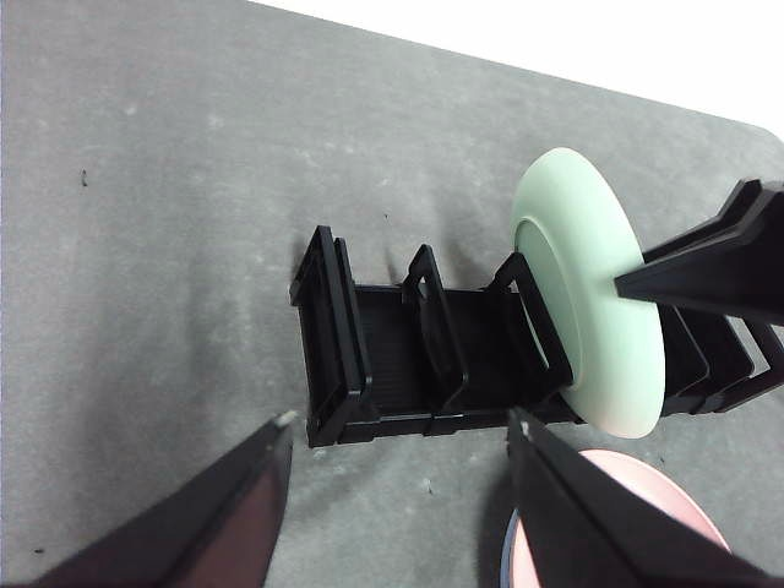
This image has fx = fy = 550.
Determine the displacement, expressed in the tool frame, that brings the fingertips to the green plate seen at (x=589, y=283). 10.1 cm right; 2.9 cm down; 18.0 cm forward
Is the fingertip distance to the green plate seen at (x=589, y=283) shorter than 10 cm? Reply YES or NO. NO
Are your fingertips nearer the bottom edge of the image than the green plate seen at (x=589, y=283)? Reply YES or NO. YES
